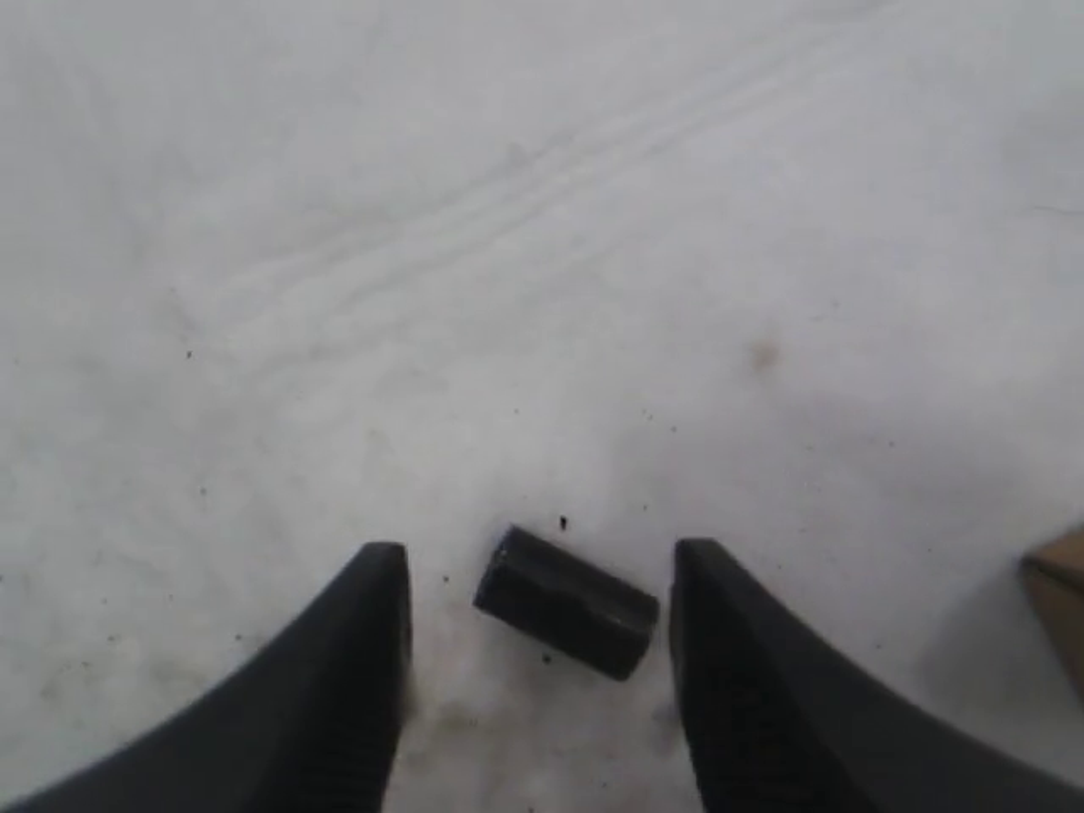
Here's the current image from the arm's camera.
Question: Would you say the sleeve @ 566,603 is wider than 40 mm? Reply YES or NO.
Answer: NO

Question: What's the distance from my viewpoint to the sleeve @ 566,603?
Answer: Around 16.5 cm

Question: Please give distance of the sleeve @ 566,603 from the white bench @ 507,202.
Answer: Around 8.4 cm

